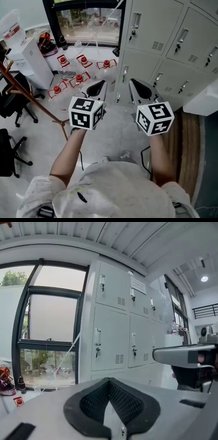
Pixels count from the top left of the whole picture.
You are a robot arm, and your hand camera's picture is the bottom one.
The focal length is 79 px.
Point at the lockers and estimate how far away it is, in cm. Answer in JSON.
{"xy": [112, 326], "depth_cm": 54.7}
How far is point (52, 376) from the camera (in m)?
1.051
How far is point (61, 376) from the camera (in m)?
1.154
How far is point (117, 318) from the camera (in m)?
0.570
